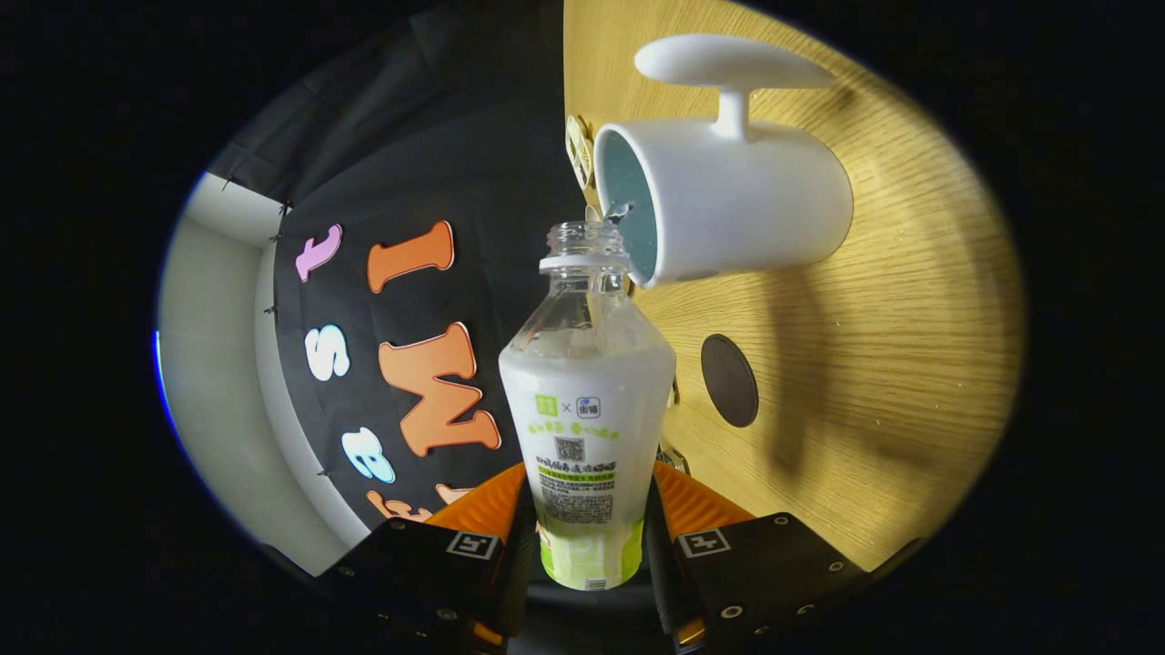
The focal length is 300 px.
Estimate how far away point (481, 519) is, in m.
0.080
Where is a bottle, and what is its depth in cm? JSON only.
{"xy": [588, 357], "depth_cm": 8.1}
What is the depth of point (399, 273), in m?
0.676
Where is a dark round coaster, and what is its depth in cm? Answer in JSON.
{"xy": [730, 380], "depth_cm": 26.5}
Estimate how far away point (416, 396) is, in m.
0.680
